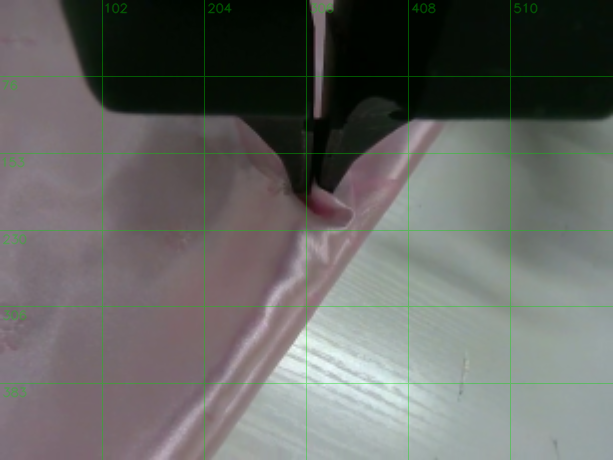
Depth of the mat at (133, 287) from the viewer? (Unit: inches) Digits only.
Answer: 5.3
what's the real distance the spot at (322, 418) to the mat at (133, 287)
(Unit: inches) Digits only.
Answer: 3.2
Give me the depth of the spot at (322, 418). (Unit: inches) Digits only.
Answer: 5.2
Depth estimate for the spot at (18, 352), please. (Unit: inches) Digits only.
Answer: 4.8
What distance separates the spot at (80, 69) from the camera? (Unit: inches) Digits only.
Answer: 5.9
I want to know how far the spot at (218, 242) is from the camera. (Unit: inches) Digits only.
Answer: 5.6
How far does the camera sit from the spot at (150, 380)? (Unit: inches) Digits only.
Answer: 5.0
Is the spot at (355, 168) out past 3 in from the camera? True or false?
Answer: True
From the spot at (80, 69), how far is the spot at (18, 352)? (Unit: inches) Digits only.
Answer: 4.3
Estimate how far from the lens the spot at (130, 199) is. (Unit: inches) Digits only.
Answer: 5.6
